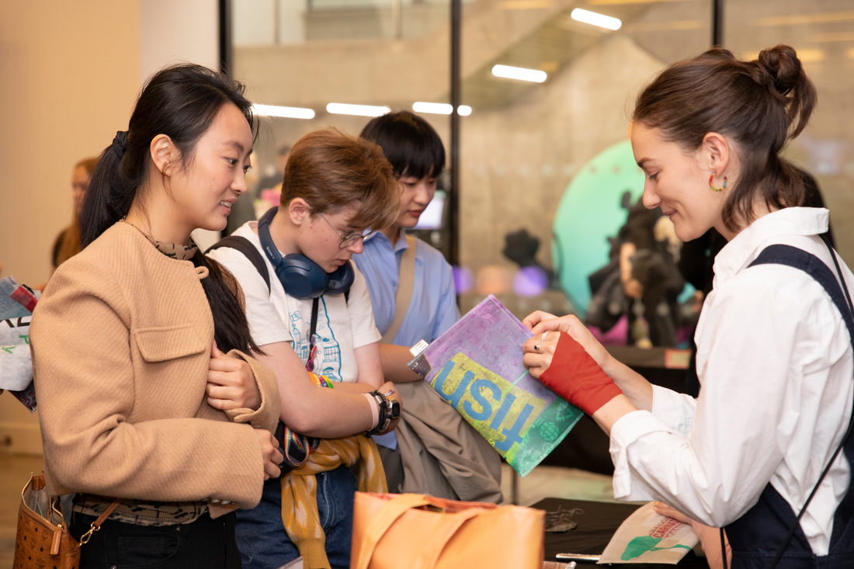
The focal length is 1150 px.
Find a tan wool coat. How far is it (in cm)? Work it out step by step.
Pixel: (140, 381)
Endpoints: (76, 255), (212, 515)
Apparent size = √((212 − 76)² + (515 − 255)²) = 293 px
Actual size ≈ 40.8 cm
Distance from the camera = focal length × actual size / apparent size = 1150 × 40.8 / 293 = 160.1 cm
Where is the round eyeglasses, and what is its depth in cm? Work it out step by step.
Pixel: (347, 237)
Endpoints: (317, 214), (363, 240)
Apparent size = √((363 − 317)² + (240 − 214)²) = 53 px
Actual size ≈ 9.4 cm
Distance from the camera = focal length × actual size / apparent size = 1150 × 9.4 / 53 = 204.0 cm
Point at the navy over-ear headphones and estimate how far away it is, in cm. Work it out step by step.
Pixel: (302, 268)
Endpoints: (258, 237), (339, 294)
Apparent size = √((339 − 258)² + (294 − 237)²) = 99 px
Actual size ≈ 17.3 cm
Distance from the camera = focal length × actual size / apparent size = 1150 × 17.3 / 99 = 201.0 cm
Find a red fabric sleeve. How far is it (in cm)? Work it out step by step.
Pixel: (578, 376)
Endpoints: (554, 350), (604, 404)
Apparent size = √((604 − 554)² + (404 − 350)²) = 74 px
Actual size ≈ 11.3 cm
Distance from the camera = focal length × actual size / apparent size = 1150 × 11.3 / 74 = 175.6 cm
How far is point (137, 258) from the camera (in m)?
1.655
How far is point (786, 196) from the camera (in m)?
1.680
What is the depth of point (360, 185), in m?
2.067
